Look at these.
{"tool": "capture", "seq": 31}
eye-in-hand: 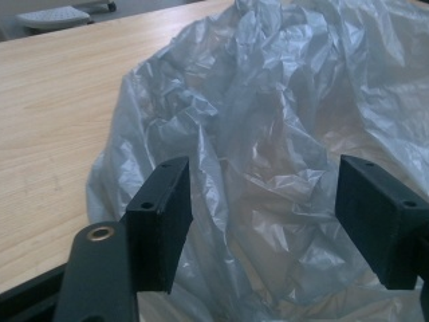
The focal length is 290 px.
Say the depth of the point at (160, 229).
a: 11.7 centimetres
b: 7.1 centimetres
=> b
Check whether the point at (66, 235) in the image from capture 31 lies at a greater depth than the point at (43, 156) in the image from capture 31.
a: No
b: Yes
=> a
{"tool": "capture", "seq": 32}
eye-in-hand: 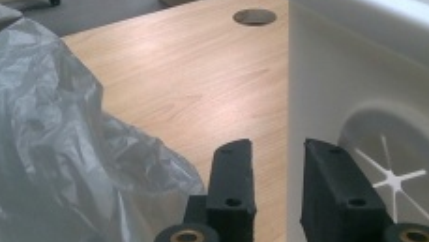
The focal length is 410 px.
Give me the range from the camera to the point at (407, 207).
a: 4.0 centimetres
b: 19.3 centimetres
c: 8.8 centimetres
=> c
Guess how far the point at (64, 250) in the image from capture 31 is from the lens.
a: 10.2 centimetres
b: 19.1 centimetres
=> b
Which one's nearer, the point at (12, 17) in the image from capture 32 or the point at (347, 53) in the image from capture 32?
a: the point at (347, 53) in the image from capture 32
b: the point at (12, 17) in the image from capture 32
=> a
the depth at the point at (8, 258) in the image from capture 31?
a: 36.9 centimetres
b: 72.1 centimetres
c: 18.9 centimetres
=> c
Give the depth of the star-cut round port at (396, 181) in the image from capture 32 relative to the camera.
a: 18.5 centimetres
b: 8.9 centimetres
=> b
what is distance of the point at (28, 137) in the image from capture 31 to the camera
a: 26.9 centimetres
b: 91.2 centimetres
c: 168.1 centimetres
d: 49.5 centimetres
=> a
